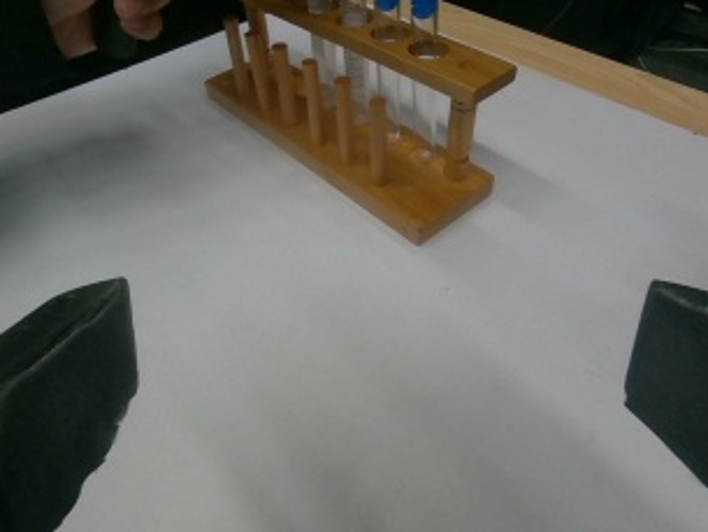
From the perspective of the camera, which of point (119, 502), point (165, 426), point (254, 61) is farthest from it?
point (254, 61)

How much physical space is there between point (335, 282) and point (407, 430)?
9.3cm

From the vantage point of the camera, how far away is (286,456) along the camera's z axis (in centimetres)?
21.6

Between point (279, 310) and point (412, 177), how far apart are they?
0.12m

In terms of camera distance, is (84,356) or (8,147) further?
(8,147)

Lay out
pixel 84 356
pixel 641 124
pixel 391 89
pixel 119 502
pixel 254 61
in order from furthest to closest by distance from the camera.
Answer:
pixel 641 124 > pixel 254 61 > pixel 391 89 > pixel 119 502 > pixel 84 356

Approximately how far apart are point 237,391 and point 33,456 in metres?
0.18

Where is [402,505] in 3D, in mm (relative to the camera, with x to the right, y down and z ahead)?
(19, 96, 202)

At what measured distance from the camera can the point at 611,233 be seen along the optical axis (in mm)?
300

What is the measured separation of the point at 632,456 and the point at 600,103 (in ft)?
0.91

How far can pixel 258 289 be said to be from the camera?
0.28 metres

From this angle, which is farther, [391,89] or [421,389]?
[391,89]

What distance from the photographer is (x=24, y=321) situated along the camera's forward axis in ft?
0.23

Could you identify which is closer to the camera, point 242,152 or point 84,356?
point 84,356

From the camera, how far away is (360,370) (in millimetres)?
244

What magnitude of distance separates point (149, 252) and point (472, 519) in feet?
0.74

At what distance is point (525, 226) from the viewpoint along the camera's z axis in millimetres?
306

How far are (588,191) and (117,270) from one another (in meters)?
0.29

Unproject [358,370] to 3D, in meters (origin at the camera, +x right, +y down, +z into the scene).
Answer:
(0.002, 0.050, 0.244)

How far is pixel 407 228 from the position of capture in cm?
29.4

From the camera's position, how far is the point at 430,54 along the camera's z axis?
287mm

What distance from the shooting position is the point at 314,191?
33.4 centimetres

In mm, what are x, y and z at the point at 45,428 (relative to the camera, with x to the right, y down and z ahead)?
(-39, 21, 62)
